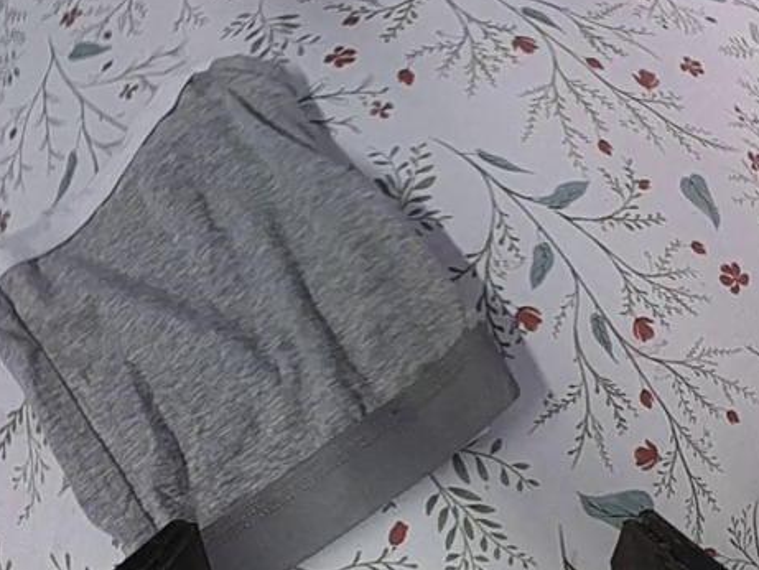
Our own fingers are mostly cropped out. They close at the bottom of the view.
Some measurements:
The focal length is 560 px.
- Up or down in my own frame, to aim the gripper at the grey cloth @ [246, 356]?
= down
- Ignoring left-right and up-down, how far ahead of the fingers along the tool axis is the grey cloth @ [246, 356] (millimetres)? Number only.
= 109
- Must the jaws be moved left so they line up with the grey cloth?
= Yes.
